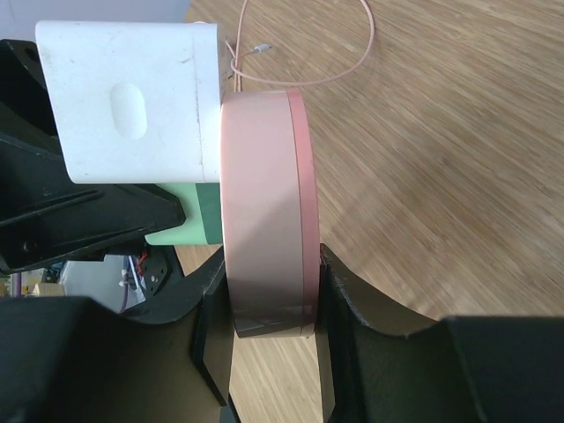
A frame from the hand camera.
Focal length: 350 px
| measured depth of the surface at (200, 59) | 0.120 meters. |
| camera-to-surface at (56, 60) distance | 0.107 meters. |
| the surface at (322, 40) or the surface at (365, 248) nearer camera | The surface at (365, 248). |
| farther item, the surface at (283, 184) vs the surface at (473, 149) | The surface at (473, 149). |
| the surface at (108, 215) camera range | 0.150 meters. |
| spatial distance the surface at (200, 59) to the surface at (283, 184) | 0.055 meters. |
